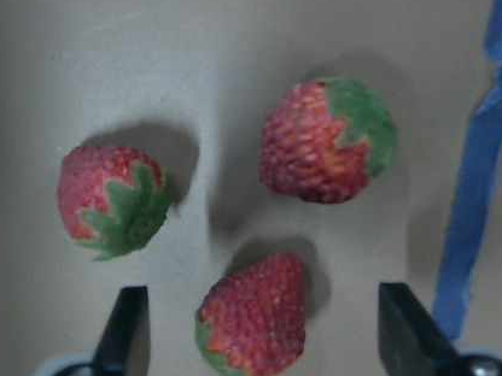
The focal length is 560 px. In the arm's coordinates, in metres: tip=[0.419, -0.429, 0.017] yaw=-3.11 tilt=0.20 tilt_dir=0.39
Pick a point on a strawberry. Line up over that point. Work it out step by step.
Strawberry: at (249, 336)
Going straight down, the gripper lands at: (262, 311)
Gap right in the picture ≈ -0.002 m
Gap up in the picture ≈ -0.003 m
Picture right, in the arm's axes = (cos(yaw), sin(yaw)) = (cos(-3.11), sin(-3.11)) = (-1.000, -0.032)
Picture up, in the arm's axes = (-sin(yaw), cos(yaw)) = (0.032, -1.000)
Move = gap right × picture right + gap up × picture up = -0.002 × (-1.000, -0.032) + (-0.003) × (0.032, -1.000) = (0.002, 0.003) m
Target = tip + move = (0.419, -0.429) + (0.002, 0.003) = (0.421, -0.426) m
Length of the move = √(0.002² + 0.003²) = 0.004 m
Lined up before moving (within 0.02 m)? 0.004 < 0.02, so yes
